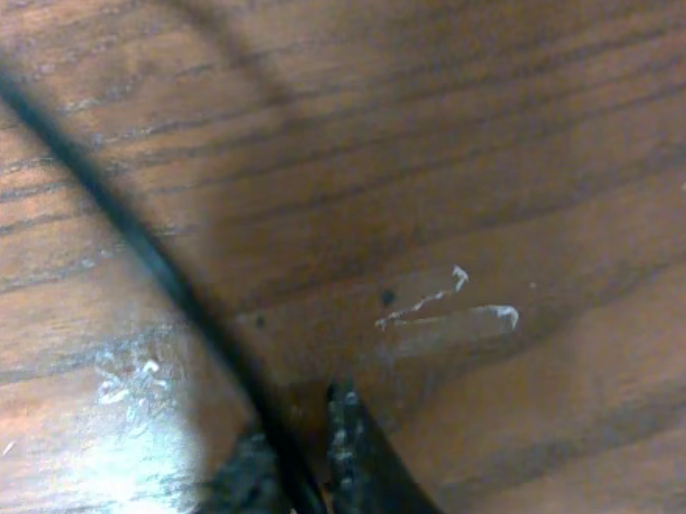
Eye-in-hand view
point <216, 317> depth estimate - 0.10 meters
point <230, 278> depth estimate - 0.10 meters
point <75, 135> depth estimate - 0.10 meters
